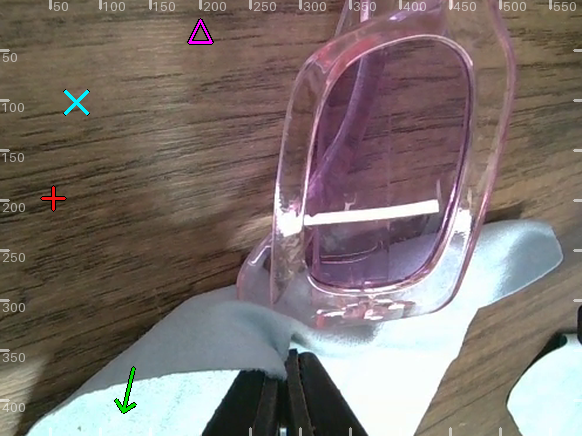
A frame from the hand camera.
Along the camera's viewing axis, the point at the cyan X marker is 7.6 cm out.
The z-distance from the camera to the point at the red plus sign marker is 7.9 cm.
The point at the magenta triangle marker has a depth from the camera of 8.2 cm.
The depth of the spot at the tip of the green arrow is 10.2 cm.
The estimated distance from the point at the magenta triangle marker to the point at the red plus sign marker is 4.0 cm.
